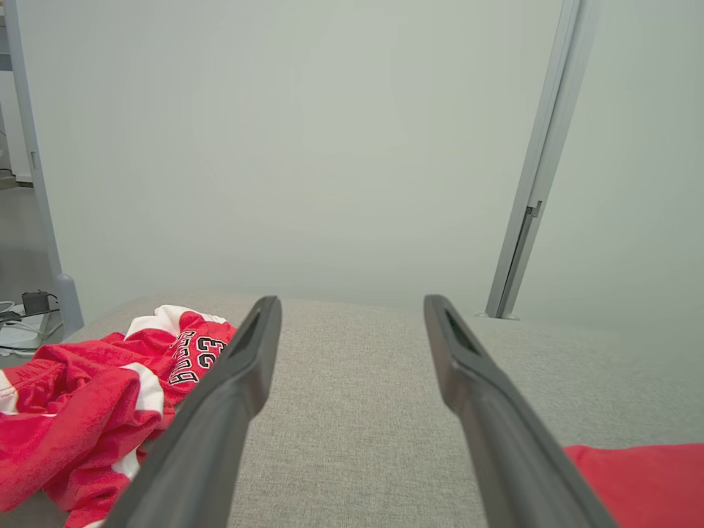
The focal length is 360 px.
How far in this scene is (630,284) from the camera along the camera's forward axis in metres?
0.789

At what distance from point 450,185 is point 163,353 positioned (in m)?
0.585

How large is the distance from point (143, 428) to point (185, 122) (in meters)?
0.624

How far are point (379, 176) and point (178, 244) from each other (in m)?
0.449

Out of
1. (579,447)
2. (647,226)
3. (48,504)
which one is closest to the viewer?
(48,504)

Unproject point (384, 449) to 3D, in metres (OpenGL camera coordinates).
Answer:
(0.024, -0.138, -0.272)

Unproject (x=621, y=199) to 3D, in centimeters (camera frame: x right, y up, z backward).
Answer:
(55.6, 13.2, -72.3)

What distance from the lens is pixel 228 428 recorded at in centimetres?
7.0

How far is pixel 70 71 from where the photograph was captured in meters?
0.655

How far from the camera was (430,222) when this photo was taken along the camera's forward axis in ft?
2.459

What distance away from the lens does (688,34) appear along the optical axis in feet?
1.974

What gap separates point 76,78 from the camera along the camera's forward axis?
26.00 inches

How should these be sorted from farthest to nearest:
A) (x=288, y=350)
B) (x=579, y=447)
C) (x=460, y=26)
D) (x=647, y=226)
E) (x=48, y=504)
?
(x=647, y=226)
(x=460, y=26)
(x=288, y=350)
(x=579, y=447)
(x=48, y=504)

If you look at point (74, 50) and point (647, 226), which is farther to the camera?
point (647, 226)

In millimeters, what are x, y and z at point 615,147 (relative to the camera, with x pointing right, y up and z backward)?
(520, 231, -686)

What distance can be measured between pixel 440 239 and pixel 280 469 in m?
0.593

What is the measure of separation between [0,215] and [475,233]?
8.591 feet

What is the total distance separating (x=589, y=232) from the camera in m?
0.752

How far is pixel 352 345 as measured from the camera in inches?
15.85

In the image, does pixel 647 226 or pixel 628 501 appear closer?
pixel 628 501

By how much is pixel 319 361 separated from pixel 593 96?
701 millimetres

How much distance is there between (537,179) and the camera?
0.716 metres

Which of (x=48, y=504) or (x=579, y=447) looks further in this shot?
(x=579, y=447)
